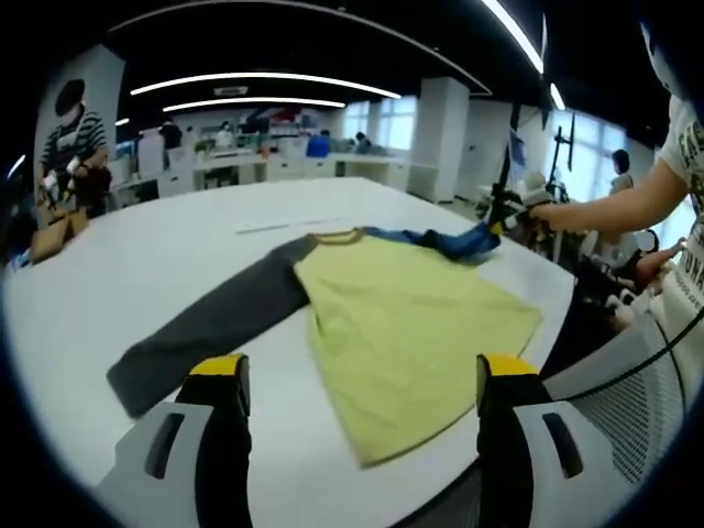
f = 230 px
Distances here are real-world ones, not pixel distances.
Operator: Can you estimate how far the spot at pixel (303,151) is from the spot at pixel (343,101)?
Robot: 4.12 m
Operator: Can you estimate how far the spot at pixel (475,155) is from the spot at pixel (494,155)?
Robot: 0.43 m
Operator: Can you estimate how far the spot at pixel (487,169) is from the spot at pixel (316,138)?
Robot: 3.37 m
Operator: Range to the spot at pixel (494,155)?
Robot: 3.67 m
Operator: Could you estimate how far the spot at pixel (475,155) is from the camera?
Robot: 4.00 m
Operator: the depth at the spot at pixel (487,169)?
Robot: 3.87 m
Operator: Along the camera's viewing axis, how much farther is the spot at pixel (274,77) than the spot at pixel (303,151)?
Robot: 1.30 m
